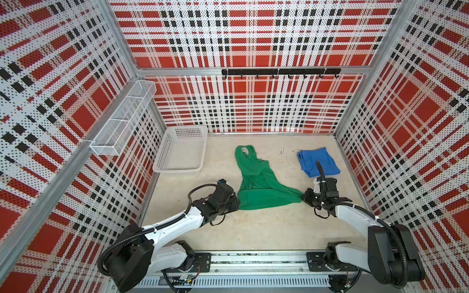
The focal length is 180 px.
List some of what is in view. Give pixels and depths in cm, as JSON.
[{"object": "white plastic laundry basket", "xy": [181, 149], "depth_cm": 115.2}]
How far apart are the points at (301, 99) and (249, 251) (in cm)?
87.1
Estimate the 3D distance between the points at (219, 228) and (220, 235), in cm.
3.1
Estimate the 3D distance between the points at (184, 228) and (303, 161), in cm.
76.3
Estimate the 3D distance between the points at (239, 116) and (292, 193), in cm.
59.2
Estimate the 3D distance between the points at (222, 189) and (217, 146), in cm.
55.5
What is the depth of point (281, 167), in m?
1.067
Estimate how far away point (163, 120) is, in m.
1.170
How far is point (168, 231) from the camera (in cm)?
48.5
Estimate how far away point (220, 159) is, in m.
1.108
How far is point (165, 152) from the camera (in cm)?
105.8
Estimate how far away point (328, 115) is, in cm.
116.8
